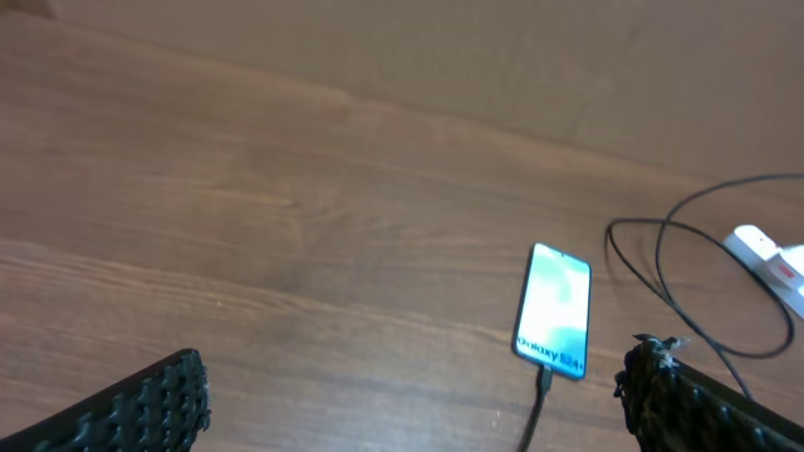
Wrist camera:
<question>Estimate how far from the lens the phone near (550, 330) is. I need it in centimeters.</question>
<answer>About 42.7 centimeters from the camera.</answer>
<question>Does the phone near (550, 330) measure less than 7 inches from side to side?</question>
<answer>Yes.</answer>
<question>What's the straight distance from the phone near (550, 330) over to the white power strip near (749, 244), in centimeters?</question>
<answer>Just about 37.5 centimeters.</answer>
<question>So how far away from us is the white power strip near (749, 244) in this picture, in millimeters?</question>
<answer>Roughly 572 millimeters from the viewpoint.</answer>
